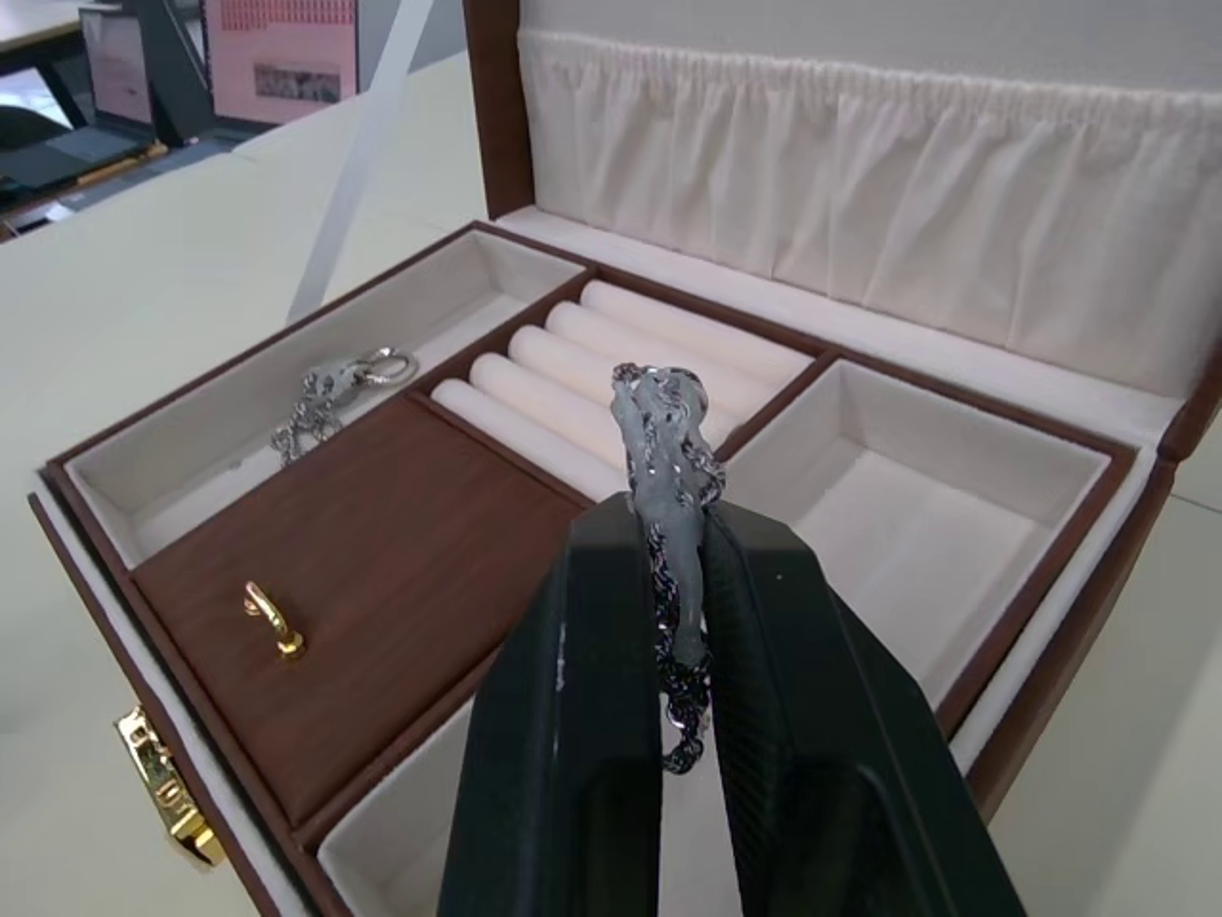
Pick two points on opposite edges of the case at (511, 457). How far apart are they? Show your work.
True span ≈ 27.6 cm
Endpoints: (58, 457), (1182, 457)
Span in pixels = 1182 − 58 = 1124 px
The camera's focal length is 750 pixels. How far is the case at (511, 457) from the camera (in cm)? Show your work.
Depth = focal length × true span ÷ span in pixels = 750 × 27.6 ÷ 1124 = 18.4 cm
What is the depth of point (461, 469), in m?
0.173
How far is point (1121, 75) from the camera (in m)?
0.143
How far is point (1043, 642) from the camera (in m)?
0.121
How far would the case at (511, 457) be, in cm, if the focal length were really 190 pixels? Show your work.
Depth = focal length × true span ÷ span in pixels = 190 × 27.6 ÷ 1124 = 4.7 cm
